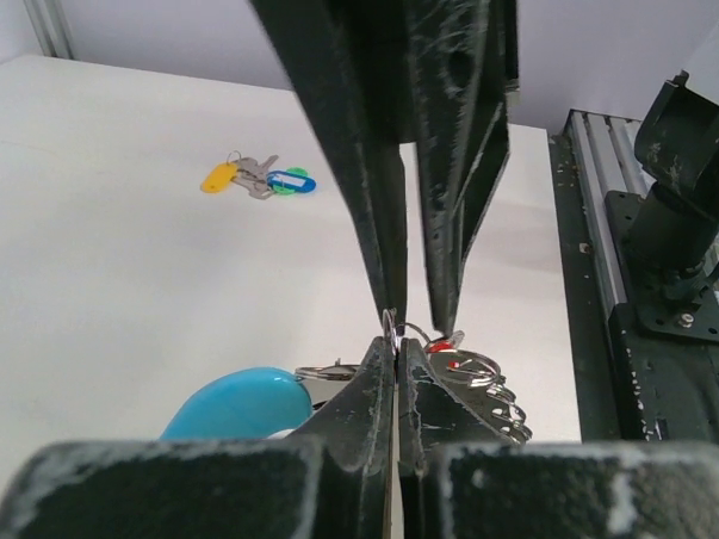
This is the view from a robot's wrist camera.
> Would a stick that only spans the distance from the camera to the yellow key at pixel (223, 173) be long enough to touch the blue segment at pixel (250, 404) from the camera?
yes
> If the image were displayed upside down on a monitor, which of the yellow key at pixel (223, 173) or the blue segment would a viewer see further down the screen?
the yellow key
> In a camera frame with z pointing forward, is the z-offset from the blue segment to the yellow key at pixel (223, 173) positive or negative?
positive
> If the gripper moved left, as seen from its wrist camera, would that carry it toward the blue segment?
yes
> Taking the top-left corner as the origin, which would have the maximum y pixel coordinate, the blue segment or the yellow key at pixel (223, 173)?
the blue segment
